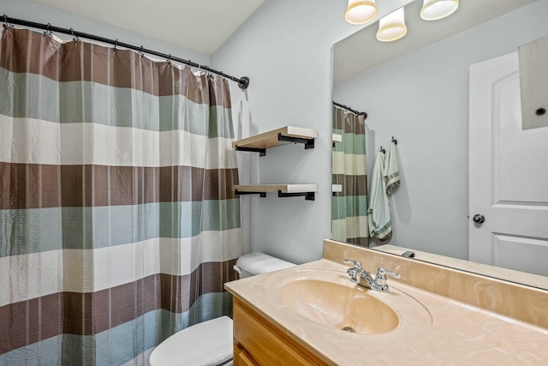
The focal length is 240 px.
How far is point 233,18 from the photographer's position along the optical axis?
1795mm

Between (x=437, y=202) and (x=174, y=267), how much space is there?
4.59ft

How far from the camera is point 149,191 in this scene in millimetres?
1431

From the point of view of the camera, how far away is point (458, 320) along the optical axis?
0.70 m

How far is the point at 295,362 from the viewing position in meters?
0.65

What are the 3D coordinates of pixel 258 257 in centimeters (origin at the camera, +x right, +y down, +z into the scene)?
(-10, 48, 154)

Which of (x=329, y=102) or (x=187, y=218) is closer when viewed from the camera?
(x=329, y=102)

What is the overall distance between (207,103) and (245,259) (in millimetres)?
1062

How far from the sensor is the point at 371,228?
1086mm

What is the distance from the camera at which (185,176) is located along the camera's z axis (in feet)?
4.90

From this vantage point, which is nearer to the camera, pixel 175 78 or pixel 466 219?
pixel 466 219

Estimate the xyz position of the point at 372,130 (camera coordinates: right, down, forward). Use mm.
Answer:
(442, -236, 1090)

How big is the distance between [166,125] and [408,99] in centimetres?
131

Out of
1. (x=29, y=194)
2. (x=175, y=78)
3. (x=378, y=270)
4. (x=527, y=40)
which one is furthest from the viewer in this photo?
(x=175, y=78)

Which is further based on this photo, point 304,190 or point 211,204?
point 211,204

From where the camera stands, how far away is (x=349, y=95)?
116cm

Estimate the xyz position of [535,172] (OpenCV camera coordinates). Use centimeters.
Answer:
(74, -3, 69)

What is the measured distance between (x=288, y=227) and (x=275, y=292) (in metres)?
0.61

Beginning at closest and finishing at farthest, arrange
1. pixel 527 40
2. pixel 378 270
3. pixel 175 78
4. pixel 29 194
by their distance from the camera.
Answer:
pixel 527 40, pixel 378 270, pixel 29 194, pixel 175 78

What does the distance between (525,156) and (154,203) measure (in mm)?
1637

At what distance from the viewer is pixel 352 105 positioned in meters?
1.16

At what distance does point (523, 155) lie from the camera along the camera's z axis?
703mm

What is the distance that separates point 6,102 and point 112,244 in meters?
0.82
